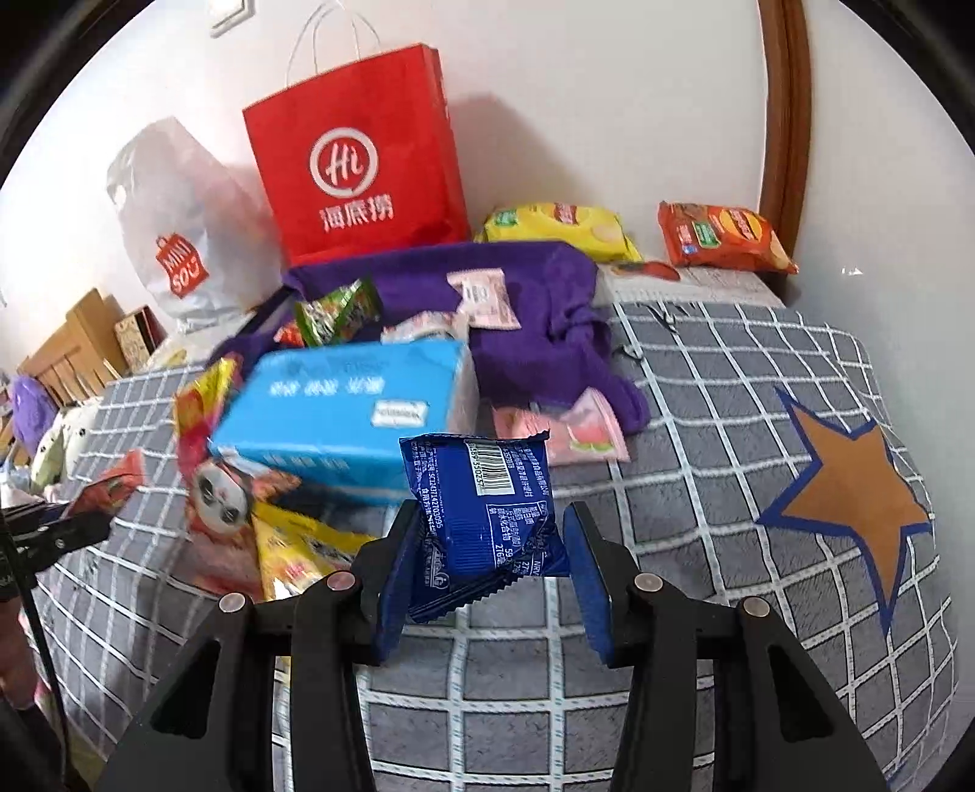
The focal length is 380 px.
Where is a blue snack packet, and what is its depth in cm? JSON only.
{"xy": [482, 493], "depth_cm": 11.3}
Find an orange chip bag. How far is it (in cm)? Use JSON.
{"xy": [729, 237], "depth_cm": 36.7}
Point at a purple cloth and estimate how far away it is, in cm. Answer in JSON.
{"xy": [546, 361], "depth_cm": 22.7}
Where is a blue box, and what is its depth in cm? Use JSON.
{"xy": [326, 416], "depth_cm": 18.0}
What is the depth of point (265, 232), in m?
0.39
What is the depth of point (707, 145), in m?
0.37
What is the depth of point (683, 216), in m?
0.39
